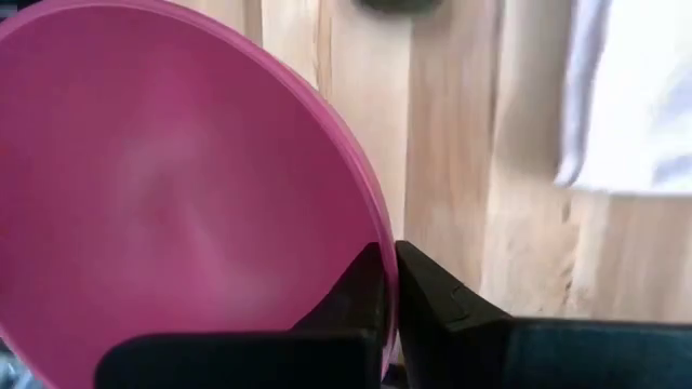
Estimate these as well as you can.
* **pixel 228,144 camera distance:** 0.125 m
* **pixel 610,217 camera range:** 0.168 m
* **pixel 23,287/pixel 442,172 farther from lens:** pixel 442,172
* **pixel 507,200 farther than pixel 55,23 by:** 0.091 m
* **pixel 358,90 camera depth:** 0.199 m
